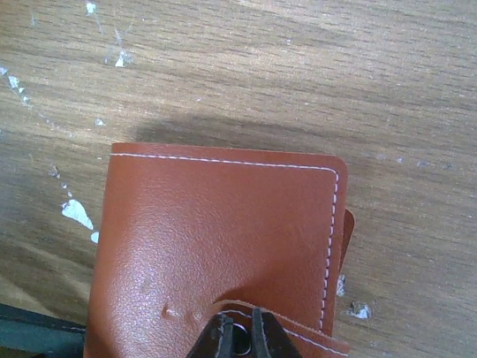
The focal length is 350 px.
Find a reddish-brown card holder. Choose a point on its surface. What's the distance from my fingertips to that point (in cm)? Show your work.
Where the fingertips would meet: at (243, 332), depth ≈ 9.6 cm
Reddish-brown card holder: at (211, 230), depth ≈ 9.6 cm
Forward = object depth - fingertip depth = 9.6 - 9.6 = 0.0 cm
Right of the fingertips ≈ -0.9 cm
Down from the fingertips ≈ -2.8 cm
Straight-line distance = √(forward² + right² + down²) = √(0.0² + (-0.9)² + (-2.8)²) = 2.9 cm
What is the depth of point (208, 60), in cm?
11.1
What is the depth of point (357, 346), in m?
0.109
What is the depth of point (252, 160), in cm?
9.5
